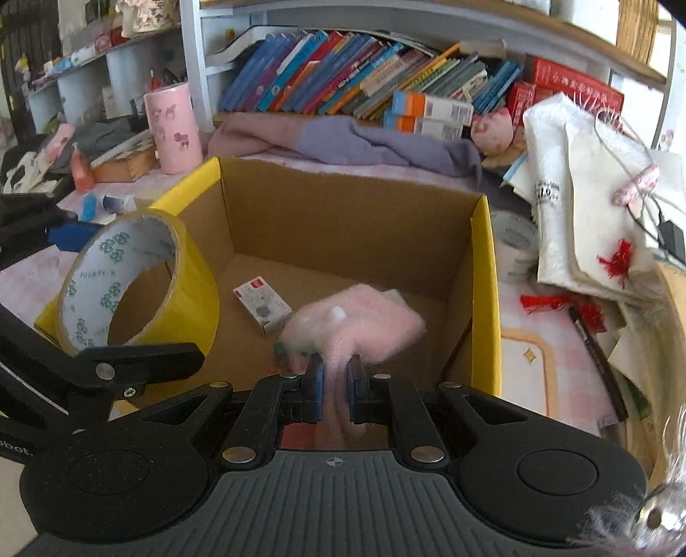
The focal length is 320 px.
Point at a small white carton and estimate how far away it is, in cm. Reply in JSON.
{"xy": [262, 306], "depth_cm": 27.1}
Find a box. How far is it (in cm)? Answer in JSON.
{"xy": [343, 214], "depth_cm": 26.5}
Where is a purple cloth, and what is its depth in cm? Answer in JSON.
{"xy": [364, 142], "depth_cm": 49.8}
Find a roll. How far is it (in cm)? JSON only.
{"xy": [193, 279], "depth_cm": 12.9}
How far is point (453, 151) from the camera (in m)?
0.488
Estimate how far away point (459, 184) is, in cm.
47.6
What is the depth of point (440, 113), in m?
0.480
